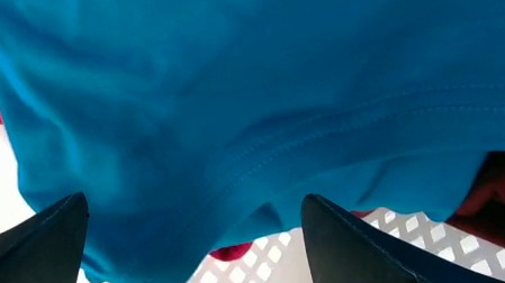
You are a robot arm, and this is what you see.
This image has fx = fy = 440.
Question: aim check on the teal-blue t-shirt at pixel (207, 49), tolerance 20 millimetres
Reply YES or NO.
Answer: NO.

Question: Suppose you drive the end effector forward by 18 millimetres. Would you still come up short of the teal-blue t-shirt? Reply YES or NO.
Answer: YES.

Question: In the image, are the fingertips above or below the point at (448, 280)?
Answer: Above.

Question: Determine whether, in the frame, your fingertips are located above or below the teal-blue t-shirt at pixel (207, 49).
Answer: Below.

